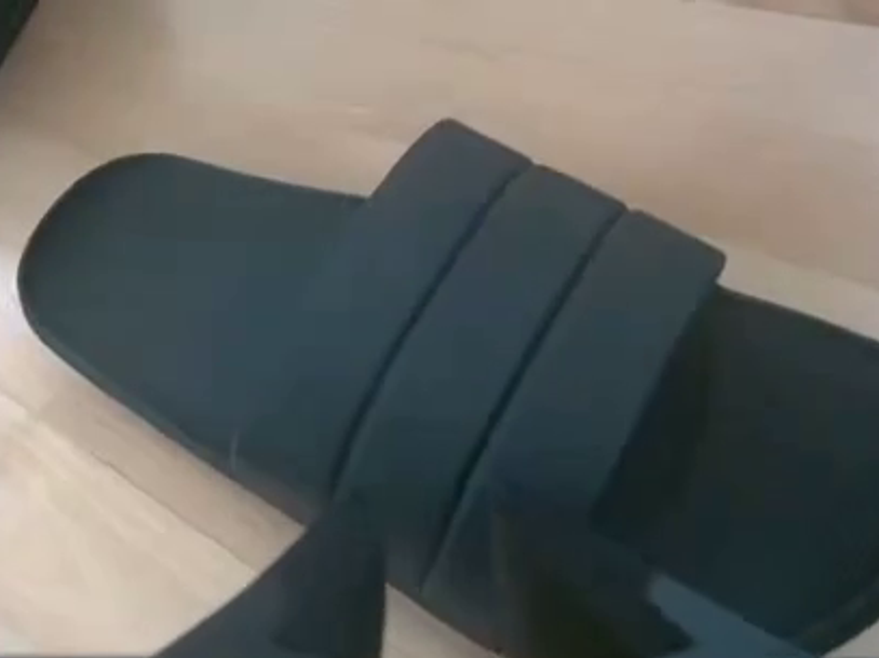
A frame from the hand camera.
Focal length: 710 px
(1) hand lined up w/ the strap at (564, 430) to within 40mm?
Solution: yes
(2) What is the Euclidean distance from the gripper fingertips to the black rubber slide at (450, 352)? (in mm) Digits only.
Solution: 34
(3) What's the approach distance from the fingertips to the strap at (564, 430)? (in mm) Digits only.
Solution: 20
